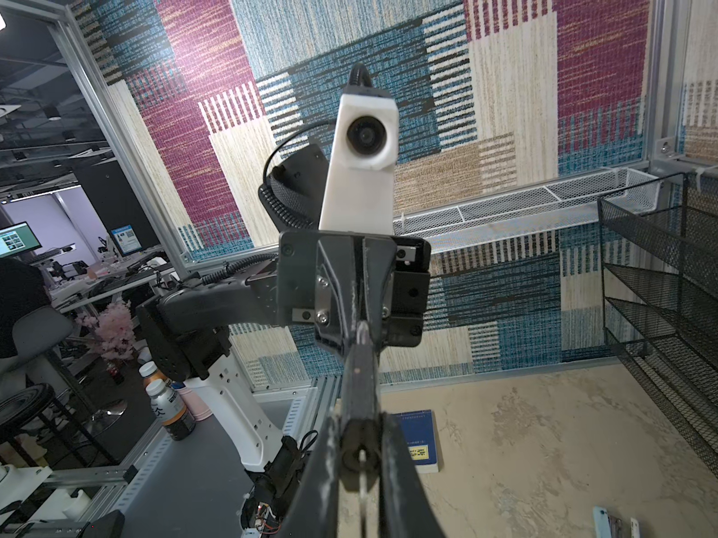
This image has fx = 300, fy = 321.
How far does the camera sit from the spot at pixel column 131, row 501? (Unit: centimeters)

~70.3 cm

Which is more close to camera, the spot at pixel column 164, row 506 or the spot at pixel column 33, row 328?

the spot at pixel column 164, row 506

Please report the distance between the lens and the spot at pixel column 114, row 87. (Unit: centimeters)

~62.5 cm

Of the spot at pixel column 218, row 158 and the spot at pixel column 479, row 494, which sits deeper in the scene?

the spot at pixel column 218, row 158

